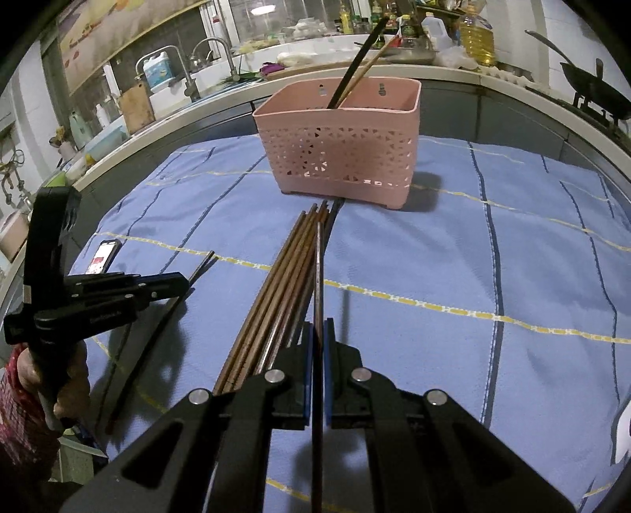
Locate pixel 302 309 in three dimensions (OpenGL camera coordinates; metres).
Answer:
(-0.011, -0.030, -0.182)

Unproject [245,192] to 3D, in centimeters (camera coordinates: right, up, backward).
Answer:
(-9.5, 10.1, -29.8)

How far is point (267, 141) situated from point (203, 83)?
3.509 ft

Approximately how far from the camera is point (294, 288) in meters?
0.192

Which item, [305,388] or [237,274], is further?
[237,274]

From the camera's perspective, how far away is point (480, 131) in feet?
2.018

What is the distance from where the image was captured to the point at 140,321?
0.202m

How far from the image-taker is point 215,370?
0.165 metres

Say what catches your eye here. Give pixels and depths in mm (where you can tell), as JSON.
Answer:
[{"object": "light chopstick", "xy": [367, 67], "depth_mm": 193}, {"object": "sink tap", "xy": [231, 64]}, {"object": "phone", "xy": [105, 257]}, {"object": "pink perforated basket", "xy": [339, 150], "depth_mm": 205}]

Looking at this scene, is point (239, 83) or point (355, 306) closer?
point (355, 306)

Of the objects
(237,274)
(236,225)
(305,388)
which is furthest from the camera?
(236,225)

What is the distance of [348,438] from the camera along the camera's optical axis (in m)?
0.123

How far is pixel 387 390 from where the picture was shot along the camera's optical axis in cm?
6.6

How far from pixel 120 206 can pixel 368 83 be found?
53.1 centimetres

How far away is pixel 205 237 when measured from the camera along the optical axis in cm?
25.7

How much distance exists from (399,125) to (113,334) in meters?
0.359

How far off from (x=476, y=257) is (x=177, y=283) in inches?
10.47

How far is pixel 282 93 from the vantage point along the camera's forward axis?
0.772 ft
